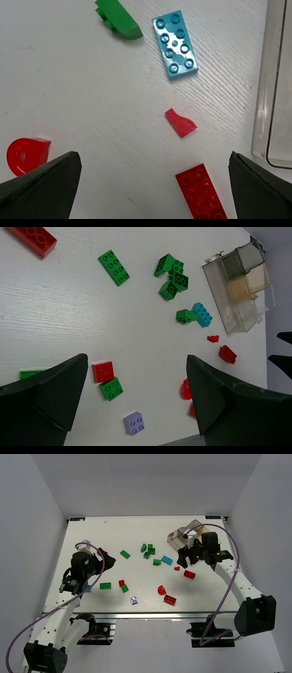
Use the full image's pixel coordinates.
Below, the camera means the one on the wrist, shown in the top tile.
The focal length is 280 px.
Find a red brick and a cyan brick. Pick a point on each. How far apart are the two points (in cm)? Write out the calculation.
Red brick: pixel (201, 197), depth ≈ 28.1 cm
Cyan brick: pixel (175, 44), depth ≈ 28.1 cm
Gap across the image ≈ 15.7 cm
Depth gap = 28.1 - 28.1 = 0.0 cm
Distance = sqrt(gap across the image^2 + depth gap^2) = sqrt(15.7^2 + 0.0^2) = 15.7 cm
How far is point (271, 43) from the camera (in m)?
0.294
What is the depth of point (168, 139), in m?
0.302
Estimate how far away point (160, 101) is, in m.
0.303
